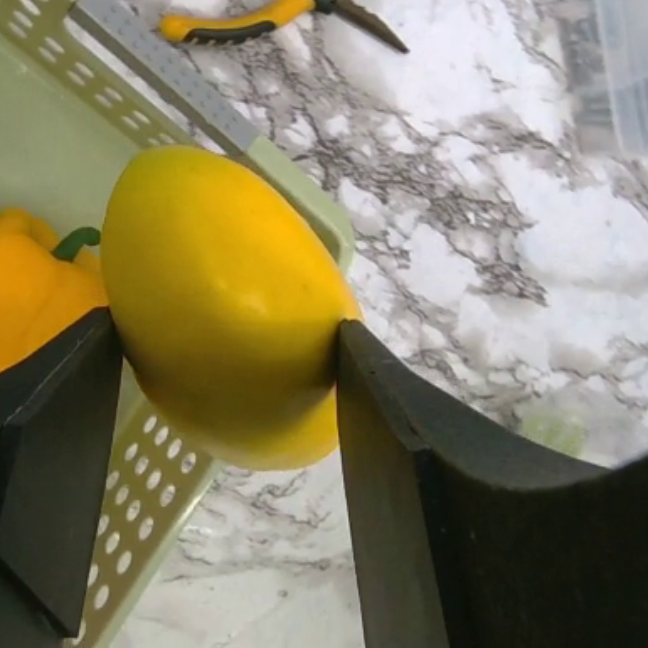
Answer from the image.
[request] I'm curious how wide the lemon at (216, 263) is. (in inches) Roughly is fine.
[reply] 2in
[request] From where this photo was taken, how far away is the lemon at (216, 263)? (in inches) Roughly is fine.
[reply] 5in
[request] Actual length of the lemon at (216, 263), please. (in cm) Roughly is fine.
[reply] 8cm
